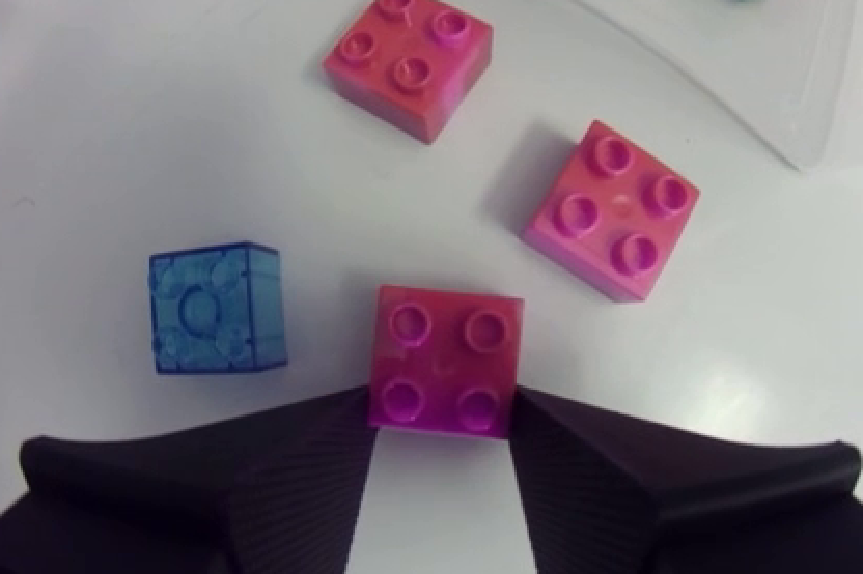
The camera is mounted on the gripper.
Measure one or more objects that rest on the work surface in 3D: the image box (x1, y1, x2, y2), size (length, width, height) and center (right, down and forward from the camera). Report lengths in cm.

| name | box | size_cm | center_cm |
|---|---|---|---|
| transparent blue toy brick | [149, 242, 288, 375] | [3.4, 3.0, 1.9] | [-5.5, 0.7, 11.5] |

